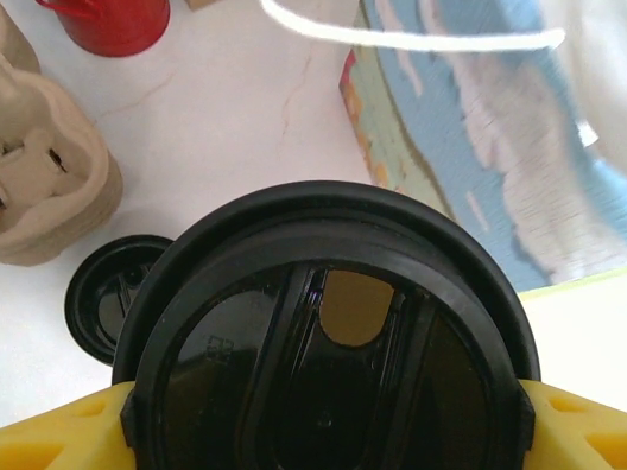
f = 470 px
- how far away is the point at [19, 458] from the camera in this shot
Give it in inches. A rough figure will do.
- about 3 in
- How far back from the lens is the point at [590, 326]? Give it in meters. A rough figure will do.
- about 0.39 m
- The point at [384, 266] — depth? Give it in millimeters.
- about 81 mm
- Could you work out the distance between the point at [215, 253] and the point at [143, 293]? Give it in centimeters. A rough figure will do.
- about 2 cm
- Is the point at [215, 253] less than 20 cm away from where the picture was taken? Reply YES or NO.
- YES
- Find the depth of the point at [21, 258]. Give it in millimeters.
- about 295 mm
